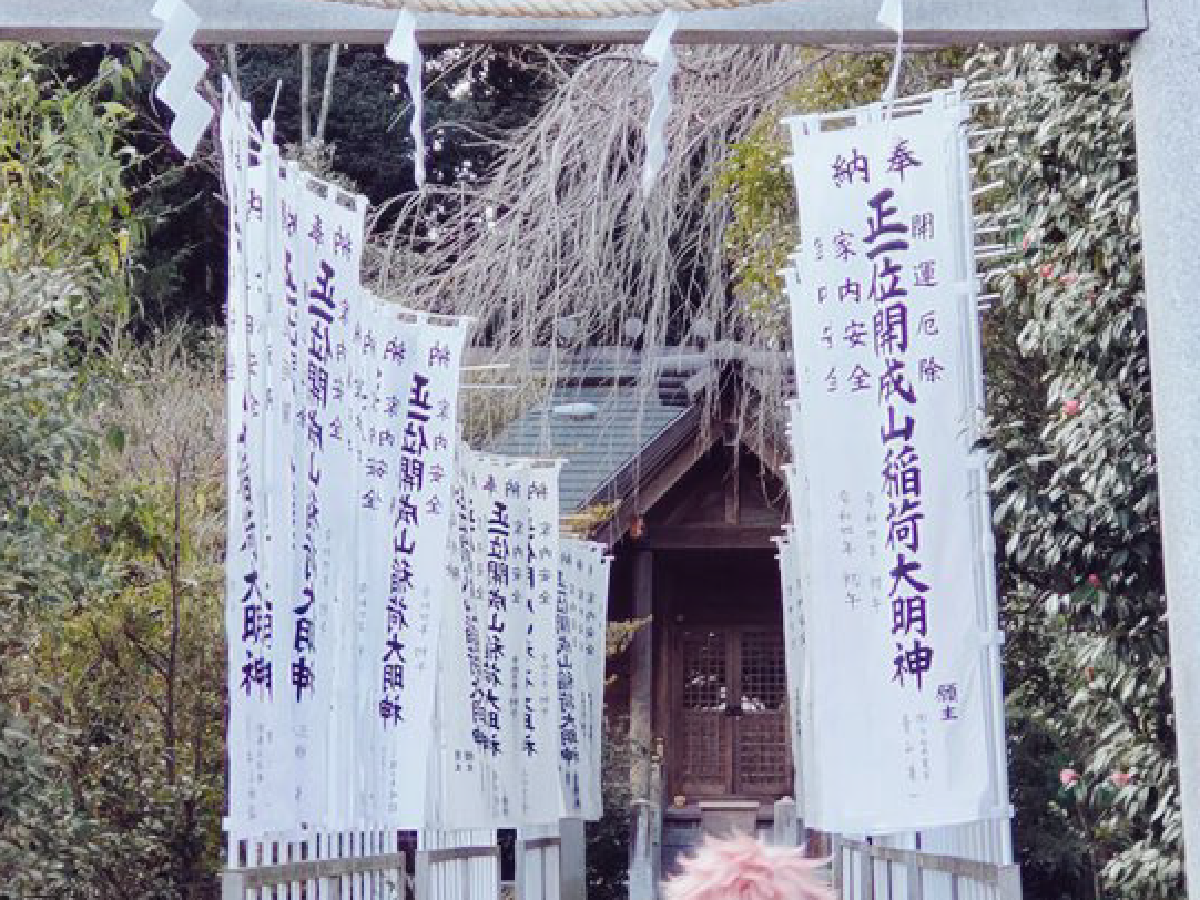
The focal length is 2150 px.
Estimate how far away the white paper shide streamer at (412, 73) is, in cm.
406.2
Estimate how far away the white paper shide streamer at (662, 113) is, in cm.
407.8
